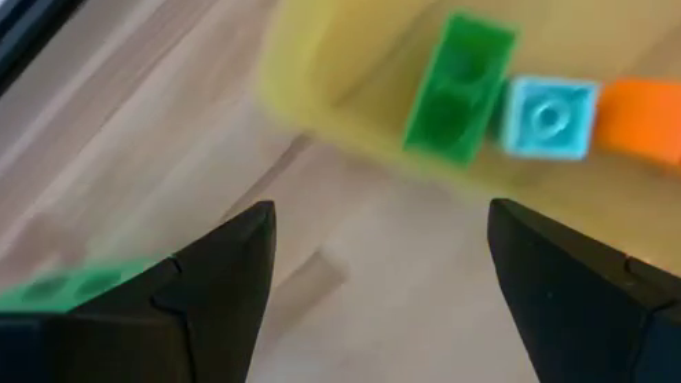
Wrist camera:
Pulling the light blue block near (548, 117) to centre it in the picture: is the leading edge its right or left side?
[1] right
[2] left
2

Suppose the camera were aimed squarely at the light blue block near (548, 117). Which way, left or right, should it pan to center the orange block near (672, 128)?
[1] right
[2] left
1

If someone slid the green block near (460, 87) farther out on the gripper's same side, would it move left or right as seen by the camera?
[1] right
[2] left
1

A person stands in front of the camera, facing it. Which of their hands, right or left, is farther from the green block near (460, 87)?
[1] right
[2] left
1

